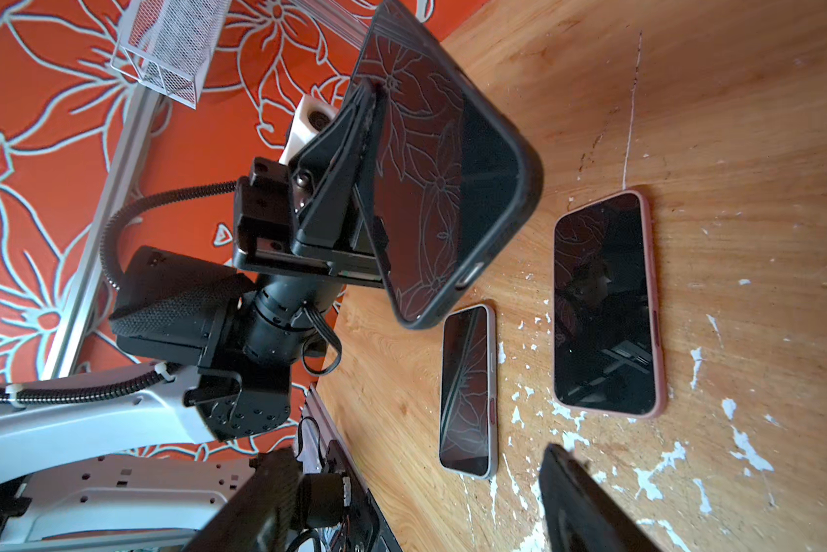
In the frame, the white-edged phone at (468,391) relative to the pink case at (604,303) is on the left.
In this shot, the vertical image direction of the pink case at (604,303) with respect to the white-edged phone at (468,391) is up.
